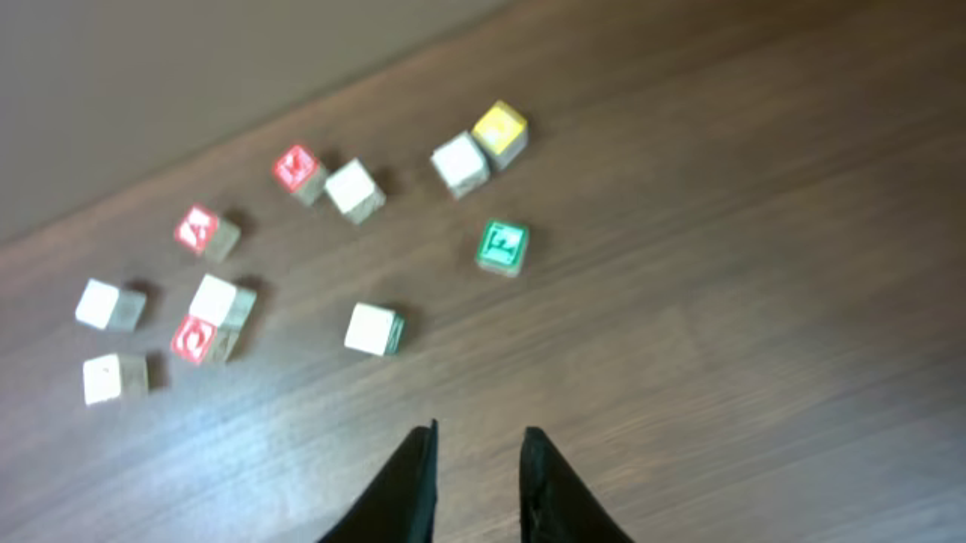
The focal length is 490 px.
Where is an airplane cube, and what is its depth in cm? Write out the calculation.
Location: (461, 166)
Endpoints: (447, 142), (476, 186)
Apparent size = √((476 − 447)² + (186 − 142)²) = 53 px
Real size ≈ 4.0 cm
Depth = focal length × real size / apparent size = 490 × 4.0 / 53 = 37.0 cm
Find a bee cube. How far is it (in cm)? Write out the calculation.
Location: (112, 306)
Endpoints: (104, 329), (116, 287)
Apparent size = √((116 − 104)² + (329 − 287)²) = 44 px
Real size ≈ 3.4 cm
Depth = focal length × real size / apparent size = 490 × 3.4 / 44 = 37.9 cm
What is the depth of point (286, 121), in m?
0.429
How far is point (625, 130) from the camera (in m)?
0.389
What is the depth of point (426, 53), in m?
0.427
